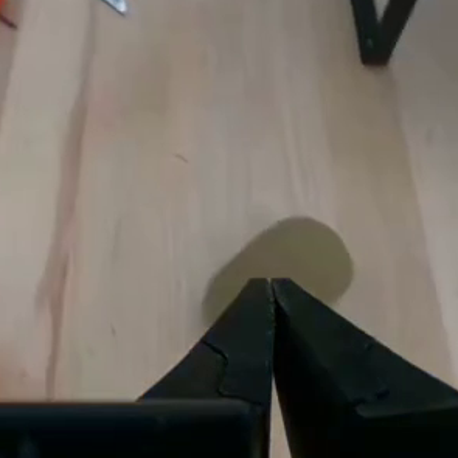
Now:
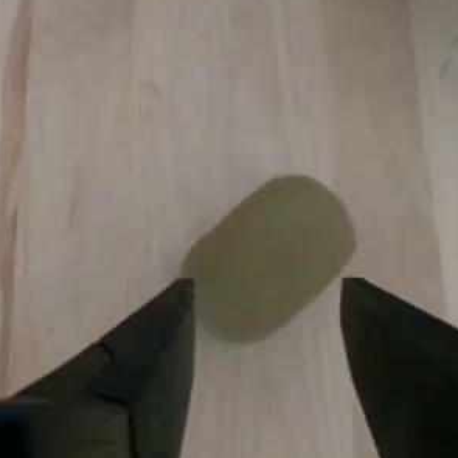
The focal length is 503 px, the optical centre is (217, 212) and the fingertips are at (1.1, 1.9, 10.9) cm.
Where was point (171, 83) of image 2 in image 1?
[197, 155]
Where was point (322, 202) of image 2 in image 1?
[320, 233]
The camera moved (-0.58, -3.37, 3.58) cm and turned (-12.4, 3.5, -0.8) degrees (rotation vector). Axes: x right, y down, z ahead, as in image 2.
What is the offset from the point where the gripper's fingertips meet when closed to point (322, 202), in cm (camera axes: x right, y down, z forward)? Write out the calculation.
In image 1: (320, 233)
Lens distortion: small
Without the rotation = (320, 233) rotated by (12.4, -3.5, 0.8) degrees = (290, 125)
Shift in y = 125 - 202 = -77 px
Pixels from centre = 125 - 212 = -87 px
Depth = (focal length * move down - pixels from centre * move ahead) / shift = (503 * (-3.37) - (-87) * 3.58) / (-77) = (-1695.11 - (-311.46)) / (-77) = -1383.65 / (-77) = 18.0 cm
Right of the camera = (x - centre x) * depth / focal length = (322 - 217) * 18.0 / 503 = 3.8 cm
Down from the camera = (y - centre y) * depth / focal length = (202 - 212) * 18.0 / 503 = -0.4 cm
Offset = (right, down, depth) - fingertips = (3.8, -0.4, 18.0) - (1.1, 1.9, 10.9) = (2.7, -2.3, 7.1) cm
If I closed now, would that point be between the fingertips? no
